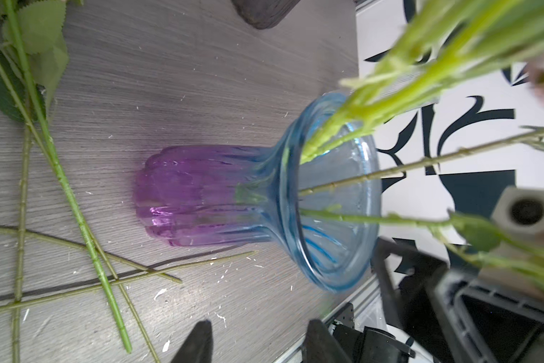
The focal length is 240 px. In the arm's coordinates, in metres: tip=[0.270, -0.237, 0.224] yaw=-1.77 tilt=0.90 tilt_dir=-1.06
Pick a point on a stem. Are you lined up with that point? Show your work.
Stem: at (75, 293)
Going straight down, the gripper lands at: (113, 263)
Error right in the picture ≈ -0.031 m
Error up in the picture ≈ -0.020 m
Picture right, in the arm's axes = (cos(yaw), sin(yaw)) = (cos(-1.77), sin(-1.77)) = (-0.198, -0.980)
Picture up, in the arm's axes = (-sin(yaw), cos(yaw)) = (0.980, -0.198)
Move = error right × picture right + error up × picture up = -0.031 × (-0.198, -0.980) + (-0.020) × (0.980, -0.198) = (-0.013, 0.034) m
Target = tip + move = (0.270, -0.237) + (-0.013, 0.034) = (0.257, -0.203) m
Distance to move = √((-0.013)² + 0.034²) = 0.036 m
Lined up (within 0.02 m)? 0.036 ≥ 0.02, so no
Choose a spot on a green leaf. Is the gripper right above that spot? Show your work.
Green leaf: at (42, 17)
Going straight down, the gripper lands at: (113, 263)
Error right in the picture ≈ -0.064 m
Error up in the picture ≈ 0.190 m
Picture right, in the arm's axes = (cos(yaw), sin(yaw)) = (cos(-1.77), sin(-1.77)) = (-0.198, -0.980)
Picture up, in the arm's axes = (-sin(yaw), cos(yaw)) = (0.980, -0.198)
Move = error right × picture right + error up × picture up = -0.064 × (-0.198, -0.980) + 0.190 × (0.980, -0.198) = (0.199, 0.025) m
Target = tip + move = (0.270, -0.237) + (0.199, 0.025) = (0.469, -0.212) m
Distance to move = √(0.199² + 0.025²) = 0.201 m
Lined up (within 0.02 m)? 0.201 ≥ 0.02, so no
